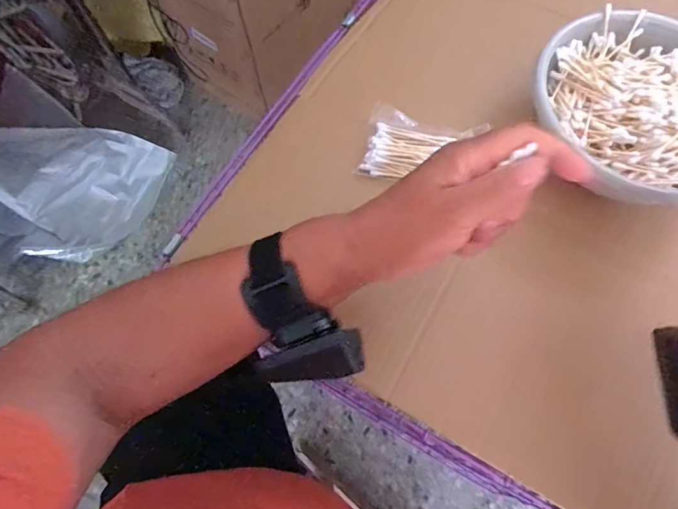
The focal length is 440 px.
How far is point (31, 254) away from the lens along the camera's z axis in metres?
0.88

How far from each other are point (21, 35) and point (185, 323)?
0.86 metres

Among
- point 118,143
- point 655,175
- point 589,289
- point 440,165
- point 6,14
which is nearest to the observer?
point 440,165

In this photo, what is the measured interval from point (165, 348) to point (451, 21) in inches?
18.68

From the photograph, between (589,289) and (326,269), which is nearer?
(326,269)

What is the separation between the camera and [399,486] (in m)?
0.83

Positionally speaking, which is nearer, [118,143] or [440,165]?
[440,165]

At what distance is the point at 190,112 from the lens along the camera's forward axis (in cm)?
109.3

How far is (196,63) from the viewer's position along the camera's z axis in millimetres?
921

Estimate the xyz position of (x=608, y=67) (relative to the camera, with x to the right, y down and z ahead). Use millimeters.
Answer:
(238, -164, 373)

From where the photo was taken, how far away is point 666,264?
0.35 meters

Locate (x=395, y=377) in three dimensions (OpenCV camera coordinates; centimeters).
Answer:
(4.5, 9.8, 34.5)

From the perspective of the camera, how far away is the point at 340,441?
0.86 metres

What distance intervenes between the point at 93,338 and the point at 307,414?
68.1 cm

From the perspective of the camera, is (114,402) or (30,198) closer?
(114,402)

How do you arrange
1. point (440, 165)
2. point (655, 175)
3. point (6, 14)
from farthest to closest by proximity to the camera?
point (6, 14), point (655, 175), point (440, 165)

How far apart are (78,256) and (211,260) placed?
79.5 centimetres

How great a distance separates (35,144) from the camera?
3.013ft

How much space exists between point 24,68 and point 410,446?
3.577 ft

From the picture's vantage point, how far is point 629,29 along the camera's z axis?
388mm

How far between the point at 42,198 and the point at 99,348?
80.2cm

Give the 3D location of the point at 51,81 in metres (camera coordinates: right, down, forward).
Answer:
(-0.607, -0.366, 0.962)

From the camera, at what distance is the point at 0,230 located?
90.9cm
